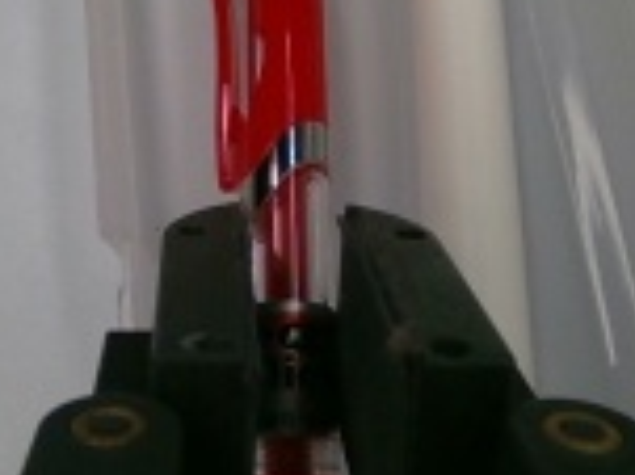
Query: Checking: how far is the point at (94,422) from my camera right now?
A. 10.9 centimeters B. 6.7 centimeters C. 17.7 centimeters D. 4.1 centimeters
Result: B
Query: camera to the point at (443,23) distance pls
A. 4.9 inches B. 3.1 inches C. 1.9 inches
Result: A
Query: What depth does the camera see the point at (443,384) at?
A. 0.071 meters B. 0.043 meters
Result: A
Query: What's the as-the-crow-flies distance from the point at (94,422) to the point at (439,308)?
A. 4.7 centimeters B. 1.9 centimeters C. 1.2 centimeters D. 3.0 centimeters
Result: D
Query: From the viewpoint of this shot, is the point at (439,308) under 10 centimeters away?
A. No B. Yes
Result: B
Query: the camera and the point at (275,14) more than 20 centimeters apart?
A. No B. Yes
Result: A
